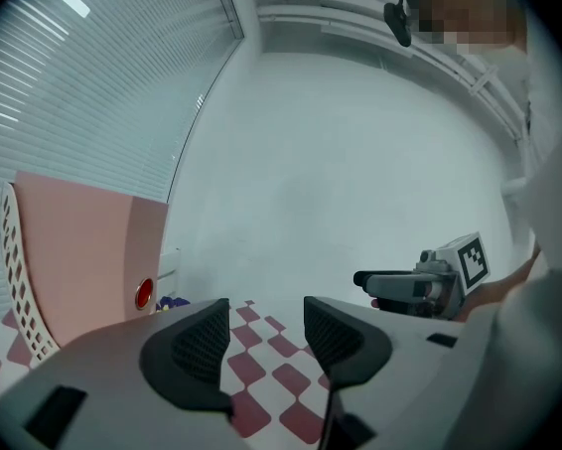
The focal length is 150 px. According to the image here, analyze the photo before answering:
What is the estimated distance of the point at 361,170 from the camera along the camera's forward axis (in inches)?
30.06

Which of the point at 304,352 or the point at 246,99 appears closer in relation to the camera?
the point at 304,352

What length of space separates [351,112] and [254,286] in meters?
1.23

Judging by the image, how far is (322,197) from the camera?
2.580ft

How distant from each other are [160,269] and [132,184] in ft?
1.31

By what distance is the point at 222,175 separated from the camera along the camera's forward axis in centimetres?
83.9

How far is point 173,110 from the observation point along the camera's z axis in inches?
18.03

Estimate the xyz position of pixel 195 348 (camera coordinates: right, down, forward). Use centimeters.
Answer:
(-3.9, 5.8, 5.1)

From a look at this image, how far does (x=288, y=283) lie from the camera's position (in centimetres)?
79.3

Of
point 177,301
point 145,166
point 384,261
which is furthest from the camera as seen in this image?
point 384,261

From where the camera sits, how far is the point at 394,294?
0.476 ft

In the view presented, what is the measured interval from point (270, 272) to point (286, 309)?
23.6 centimetres

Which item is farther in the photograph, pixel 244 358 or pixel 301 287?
pixel 301 287

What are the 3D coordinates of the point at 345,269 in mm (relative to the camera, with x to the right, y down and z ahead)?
(343, 237, 757)

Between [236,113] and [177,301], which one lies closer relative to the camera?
[177,301]

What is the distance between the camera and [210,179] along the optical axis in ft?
2.77

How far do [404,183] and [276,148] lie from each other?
0.78 metres

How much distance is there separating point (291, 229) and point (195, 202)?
56.6 cm

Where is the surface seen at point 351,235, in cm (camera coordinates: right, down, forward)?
(37.1, 5.7, 76.2)

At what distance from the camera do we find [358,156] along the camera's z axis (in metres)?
0.77

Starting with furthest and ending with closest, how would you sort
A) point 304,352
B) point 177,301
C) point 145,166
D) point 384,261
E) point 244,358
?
point 384,261 → point 145,166 → point 304,352 → point 244,358 → point 177,301

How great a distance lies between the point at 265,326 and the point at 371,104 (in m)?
1.38

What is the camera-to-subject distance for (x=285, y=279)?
79.6 cm
